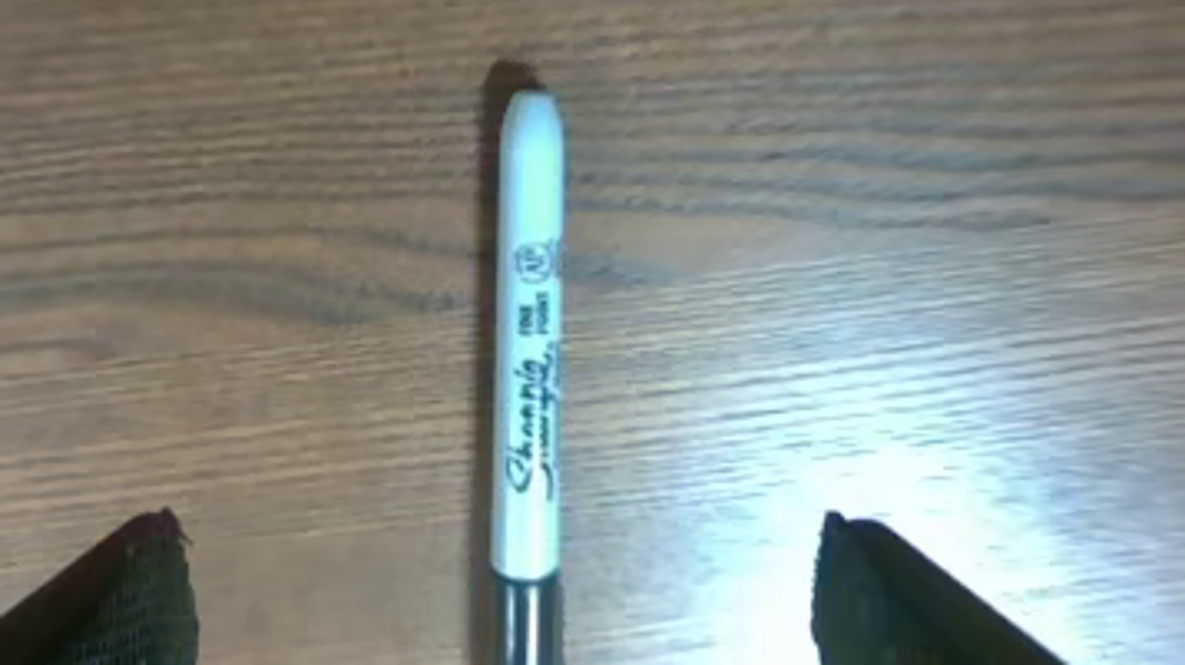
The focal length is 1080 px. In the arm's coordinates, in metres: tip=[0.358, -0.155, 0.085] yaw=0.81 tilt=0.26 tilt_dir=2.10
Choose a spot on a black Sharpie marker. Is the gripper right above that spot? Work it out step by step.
Black Sharpie marker: pixel (531, 150)
Where the gripper would land: (471, 276)
Gap right in the image ≈ 0.010 m
Gap up in the image ≈ 0.023 m
Image right, in the arm's axes = (cos(yaw), sin(yaw)) = (cos(0.81), sin(0.81)) = (0.689, 0.724)
Image up, in the arm's axes = (-sin(yaw), cos(yaw)) = (-0.724, 0.689)
Move = gap right · image right + gap up · image up = 0.010 · (0.689, 0.724) + 0.023 · (-0.724, 0.689) = (-0.010, 0.023) m
Target = tip + move = (0.358, -0.155) + (-0.010, 0.023) = (0.348, -0.132) m
Length of the move = √((-0.010)² + 0.023²) = 0.025 m
Lined up (within 0.02 m)? 0.025 ≥ 0.02, so no
